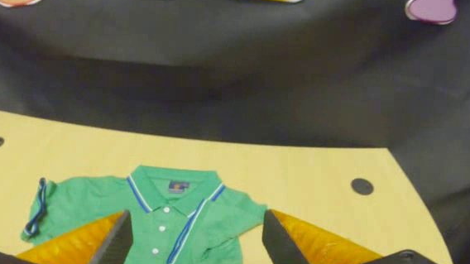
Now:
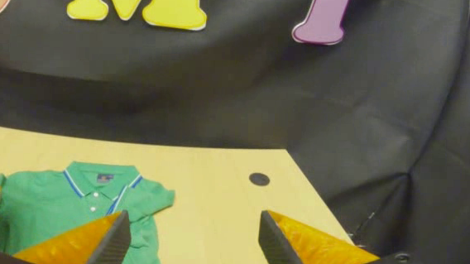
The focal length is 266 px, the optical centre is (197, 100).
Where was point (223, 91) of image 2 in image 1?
[326, 79]
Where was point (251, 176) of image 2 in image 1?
[353, 183]
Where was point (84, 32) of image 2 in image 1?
[153, 9]
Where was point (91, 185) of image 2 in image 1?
[161, 197]
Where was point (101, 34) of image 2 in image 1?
[173, 10]
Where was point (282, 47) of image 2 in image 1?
[392, 25]
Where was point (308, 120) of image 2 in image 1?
[414, 116]
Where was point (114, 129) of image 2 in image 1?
[193, 124]
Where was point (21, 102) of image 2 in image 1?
[82, 92]
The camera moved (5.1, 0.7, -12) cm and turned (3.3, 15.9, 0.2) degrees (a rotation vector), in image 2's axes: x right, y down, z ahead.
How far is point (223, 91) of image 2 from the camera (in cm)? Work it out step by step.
In image 1: (326, 79)
Lens distortion: too large to triangulate
Estimated depth ≈ 68.2 cm
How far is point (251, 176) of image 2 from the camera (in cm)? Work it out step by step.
In image 1: (353, 183)
Lens distortion: too large to triangulate
Estimated depth ≈ 62.4 cm
